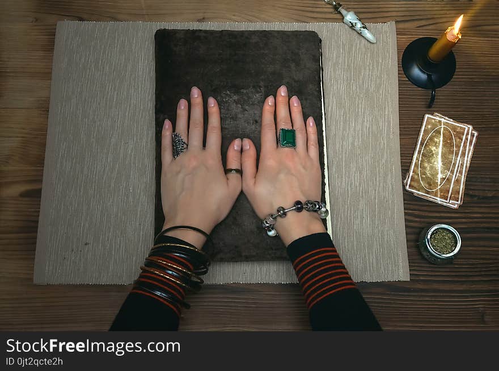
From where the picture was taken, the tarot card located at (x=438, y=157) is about 24 inches away.
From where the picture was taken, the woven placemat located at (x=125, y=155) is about 24 inches away.
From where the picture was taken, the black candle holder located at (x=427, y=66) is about 24 inches away.
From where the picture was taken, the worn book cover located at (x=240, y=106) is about 23 inches away.
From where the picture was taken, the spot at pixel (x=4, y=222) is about 23 inches away.
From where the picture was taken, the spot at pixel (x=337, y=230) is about 24 inches away.
